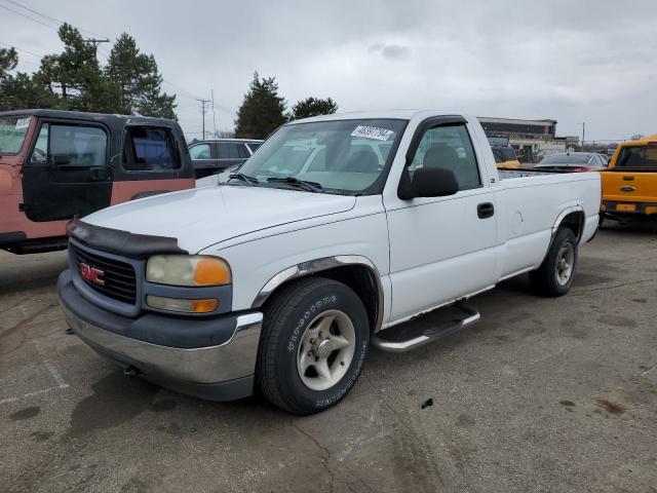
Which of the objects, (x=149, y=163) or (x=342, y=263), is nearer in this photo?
(x=342, y=263)

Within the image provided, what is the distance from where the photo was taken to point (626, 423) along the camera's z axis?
9.86 feet

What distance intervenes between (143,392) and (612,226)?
10990mm

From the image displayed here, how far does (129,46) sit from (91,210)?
4717cm

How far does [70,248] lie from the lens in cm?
344

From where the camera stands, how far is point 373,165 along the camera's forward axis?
3504mm

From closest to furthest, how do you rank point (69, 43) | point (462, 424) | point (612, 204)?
1. point (462, 424)
2. point (612, 204)
3. point (69, 43)

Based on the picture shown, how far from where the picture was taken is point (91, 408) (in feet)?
10.5

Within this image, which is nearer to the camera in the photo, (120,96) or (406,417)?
(406,417)

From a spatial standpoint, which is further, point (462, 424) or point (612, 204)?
point (612, 204)

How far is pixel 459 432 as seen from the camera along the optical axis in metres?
2.92

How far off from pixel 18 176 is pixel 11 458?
3.77 m

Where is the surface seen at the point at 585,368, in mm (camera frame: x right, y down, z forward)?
(1901, 899, 3770)

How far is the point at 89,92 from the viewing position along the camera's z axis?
32781 millimetres

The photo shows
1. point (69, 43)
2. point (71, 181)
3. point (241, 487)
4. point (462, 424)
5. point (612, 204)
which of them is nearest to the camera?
point (241, 487)

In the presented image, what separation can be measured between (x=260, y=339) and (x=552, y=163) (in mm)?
14075

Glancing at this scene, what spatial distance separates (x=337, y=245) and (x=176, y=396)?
1488 mm

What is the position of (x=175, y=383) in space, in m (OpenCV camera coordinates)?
(-0.81, 0.72, 2.69)

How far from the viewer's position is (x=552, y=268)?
5270 mm

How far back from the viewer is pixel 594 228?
5910mm

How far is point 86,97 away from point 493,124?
194ft

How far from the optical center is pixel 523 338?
438 centimetres

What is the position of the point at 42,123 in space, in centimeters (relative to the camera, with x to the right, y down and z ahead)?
(-319, -137, 569)
